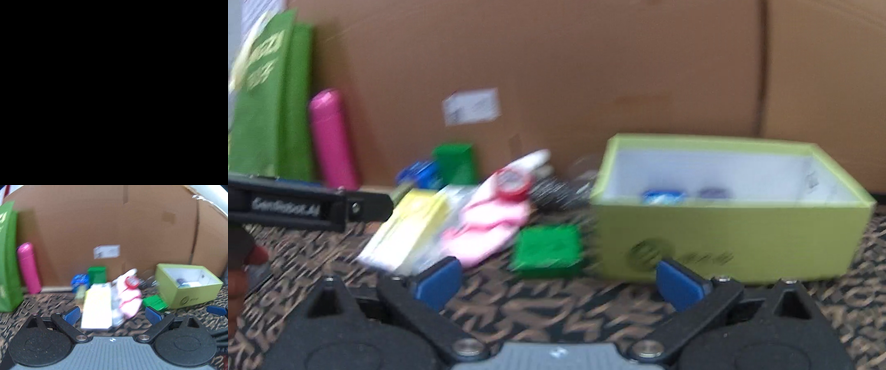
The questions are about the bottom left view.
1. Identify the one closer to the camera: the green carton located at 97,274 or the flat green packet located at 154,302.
flat green packet
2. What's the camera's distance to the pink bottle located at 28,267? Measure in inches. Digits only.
11.2
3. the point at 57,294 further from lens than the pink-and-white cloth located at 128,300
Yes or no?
Yes.
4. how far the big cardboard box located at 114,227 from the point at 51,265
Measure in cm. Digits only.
25.0
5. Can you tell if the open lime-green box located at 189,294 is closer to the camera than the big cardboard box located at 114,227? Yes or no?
Yes.
